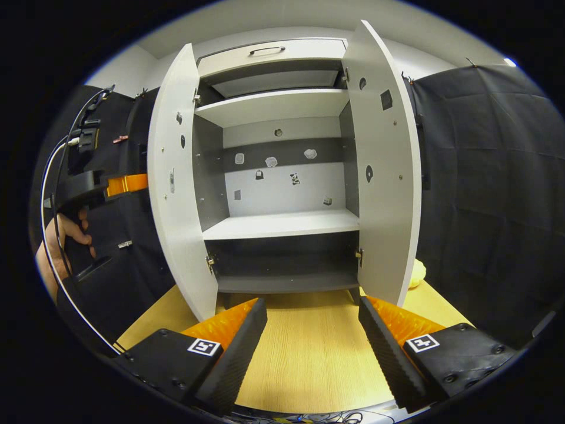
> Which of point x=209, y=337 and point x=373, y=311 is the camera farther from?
point x=373, y=311
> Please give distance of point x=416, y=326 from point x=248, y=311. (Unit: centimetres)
11.3
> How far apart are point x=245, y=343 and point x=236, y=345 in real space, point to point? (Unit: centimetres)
1.3
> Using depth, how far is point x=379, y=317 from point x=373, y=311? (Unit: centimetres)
0.8
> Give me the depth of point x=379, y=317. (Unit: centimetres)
9.1
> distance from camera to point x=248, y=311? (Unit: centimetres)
11.8
